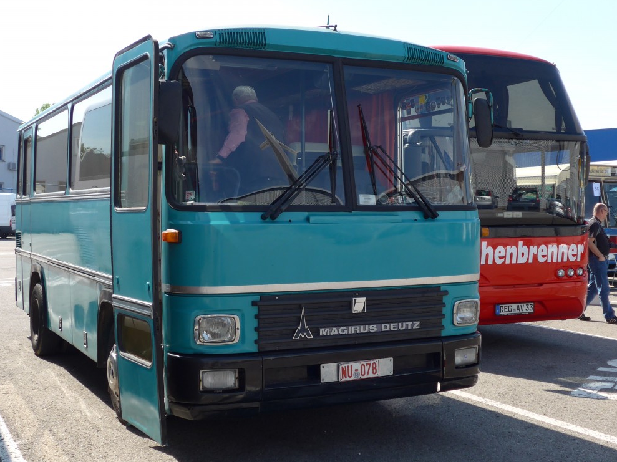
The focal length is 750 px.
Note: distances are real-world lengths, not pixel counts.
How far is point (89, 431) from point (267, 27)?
3.50 metres

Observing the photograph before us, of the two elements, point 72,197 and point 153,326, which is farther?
point 72,197

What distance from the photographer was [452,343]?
17.9ft

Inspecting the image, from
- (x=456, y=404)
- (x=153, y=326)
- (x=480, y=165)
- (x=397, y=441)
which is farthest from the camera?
(x=480, y=165)

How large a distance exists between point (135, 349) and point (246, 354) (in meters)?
0.89

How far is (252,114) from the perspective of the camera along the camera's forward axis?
5.07 meters

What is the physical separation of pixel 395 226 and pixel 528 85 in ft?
16.2

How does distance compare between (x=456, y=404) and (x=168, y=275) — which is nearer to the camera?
(x=168, y=275)

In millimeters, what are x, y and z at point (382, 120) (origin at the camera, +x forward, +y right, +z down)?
(5451, 534, -802)

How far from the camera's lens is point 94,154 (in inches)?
263

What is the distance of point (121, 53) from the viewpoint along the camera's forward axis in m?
5.58

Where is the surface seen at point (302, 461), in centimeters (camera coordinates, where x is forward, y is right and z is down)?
(523, -4, 159)

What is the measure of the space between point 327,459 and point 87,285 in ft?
9.18

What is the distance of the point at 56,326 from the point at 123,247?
10.8 ft

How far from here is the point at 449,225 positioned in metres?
5.49

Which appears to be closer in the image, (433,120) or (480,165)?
(433,120)

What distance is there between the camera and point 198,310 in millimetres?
4760

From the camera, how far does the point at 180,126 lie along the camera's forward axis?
4.83 m

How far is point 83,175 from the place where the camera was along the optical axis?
7.07 metres

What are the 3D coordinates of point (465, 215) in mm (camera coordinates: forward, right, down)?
(5662, 1186, -118)

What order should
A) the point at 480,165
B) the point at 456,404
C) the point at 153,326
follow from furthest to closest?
the point at 480,165, the point at 456,404, the point at 153,326

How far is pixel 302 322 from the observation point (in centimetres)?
497

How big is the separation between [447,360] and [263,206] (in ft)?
5.80
